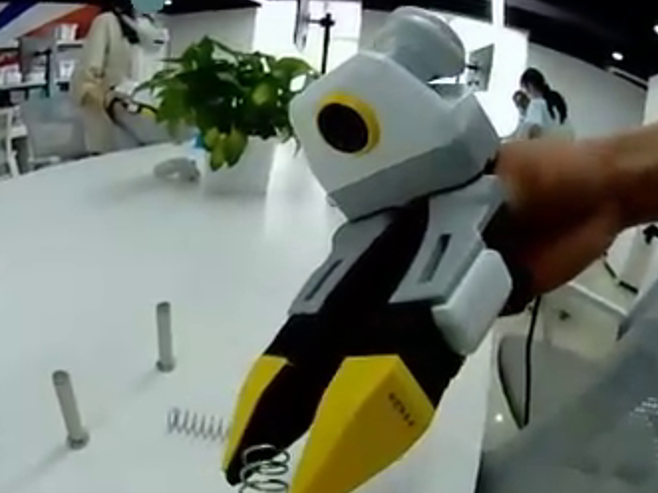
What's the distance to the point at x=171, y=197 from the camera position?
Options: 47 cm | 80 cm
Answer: 80 cm
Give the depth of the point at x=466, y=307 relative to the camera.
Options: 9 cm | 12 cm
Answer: 12 cm
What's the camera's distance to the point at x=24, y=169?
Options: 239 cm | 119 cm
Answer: 239 cm
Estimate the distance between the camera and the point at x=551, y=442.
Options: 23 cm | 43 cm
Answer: 23 cm
